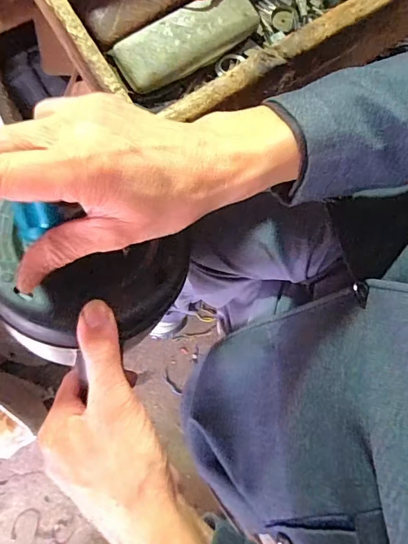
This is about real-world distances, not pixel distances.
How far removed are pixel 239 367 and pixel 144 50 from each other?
1.105ft

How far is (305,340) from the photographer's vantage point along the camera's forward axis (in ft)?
1.30

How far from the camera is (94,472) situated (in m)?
0.26

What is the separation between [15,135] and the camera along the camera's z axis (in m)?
0.21

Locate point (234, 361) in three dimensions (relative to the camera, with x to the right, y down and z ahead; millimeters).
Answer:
(32, 88, 485)

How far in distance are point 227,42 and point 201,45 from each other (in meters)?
0.03

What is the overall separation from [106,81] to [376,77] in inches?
7.85

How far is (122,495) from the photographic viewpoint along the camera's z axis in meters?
0.26

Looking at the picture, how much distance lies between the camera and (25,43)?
0.70 meters

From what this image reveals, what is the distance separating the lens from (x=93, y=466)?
0.26m

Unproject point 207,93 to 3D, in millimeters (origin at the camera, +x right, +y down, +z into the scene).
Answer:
(2, -142, 313)

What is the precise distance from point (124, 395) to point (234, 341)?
0.24 meters

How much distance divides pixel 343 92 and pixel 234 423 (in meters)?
0.34

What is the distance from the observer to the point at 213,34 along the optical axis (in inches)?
15.12

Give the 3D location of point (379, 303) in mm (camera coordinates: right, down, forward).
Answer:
(119, 17, 299)

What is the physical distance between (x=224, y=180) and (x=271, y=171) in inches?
1.26

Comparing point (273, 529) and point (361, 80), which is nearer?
point (361, 80)

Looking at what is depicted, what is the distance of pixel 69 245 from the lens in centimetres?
23.7

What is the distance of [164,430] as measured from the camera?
0.98m
